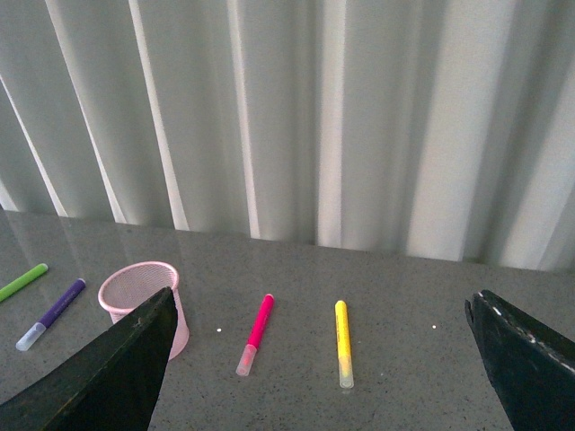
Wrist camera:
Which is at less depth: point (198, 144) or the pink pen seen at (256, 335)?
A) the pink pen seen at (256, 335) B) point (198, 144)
A) the pink pen seen at (256, 335)

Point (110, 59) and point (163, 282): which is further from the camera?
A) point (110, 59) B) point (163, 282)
A) point (110, 59)

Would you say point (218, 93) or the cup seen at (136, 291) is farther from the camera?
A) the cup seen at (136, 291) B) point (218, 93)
B) point (218, 93)

